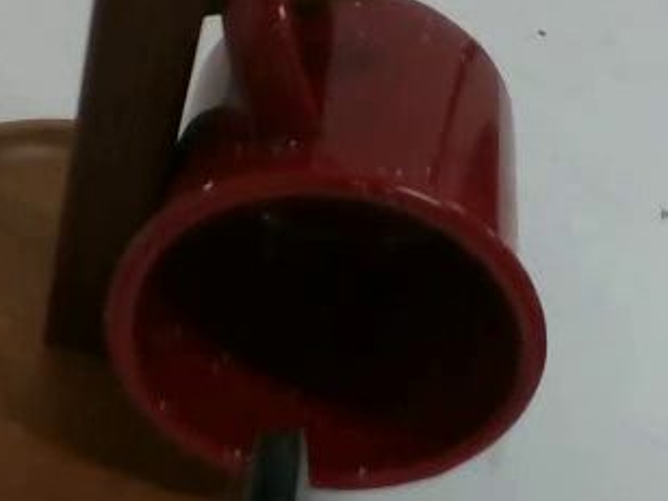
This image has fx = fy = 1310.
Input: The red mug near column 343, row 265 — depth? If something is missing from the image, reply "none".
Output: The depth is 37.4 cm.
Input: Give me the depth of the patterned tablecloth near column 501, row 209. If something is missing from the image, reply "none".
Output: none
